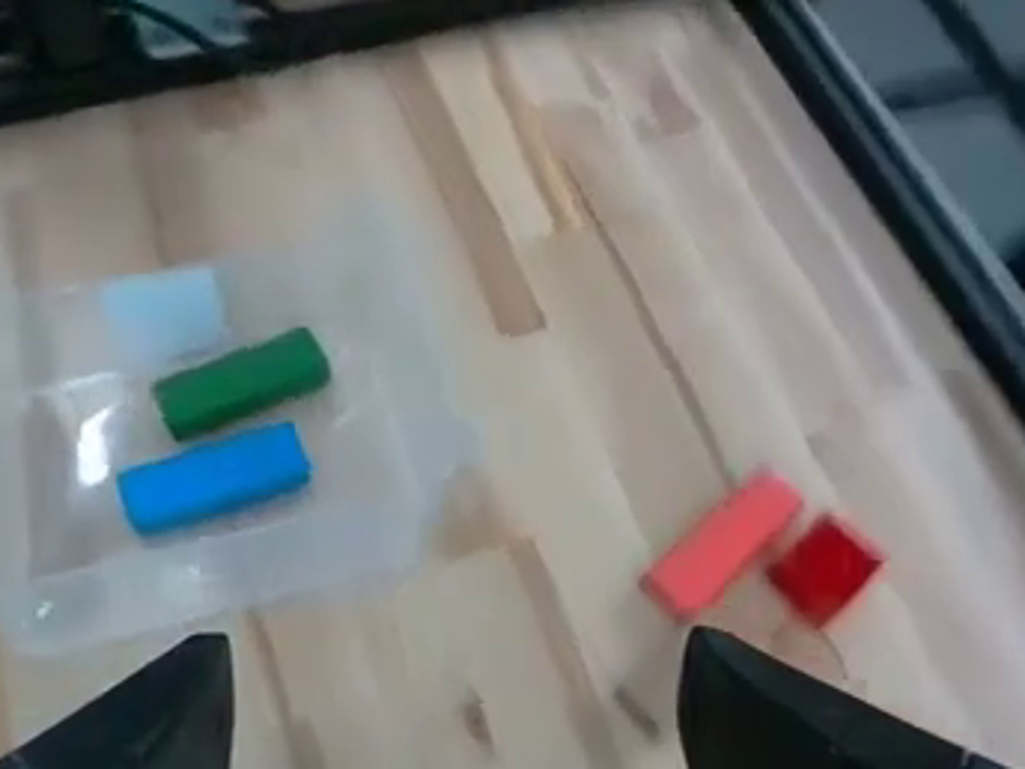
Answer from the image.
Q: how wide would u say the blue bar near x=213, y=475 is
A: 3.1 centimeters.
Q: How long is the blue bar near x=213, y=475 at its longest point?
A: 7.7 centimeters.
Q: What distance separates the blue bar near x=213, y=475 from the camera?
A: 39.6 centimeters.
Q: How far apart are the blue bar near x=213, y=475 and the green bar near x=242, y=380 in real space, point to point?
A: 4.7 centimeters.
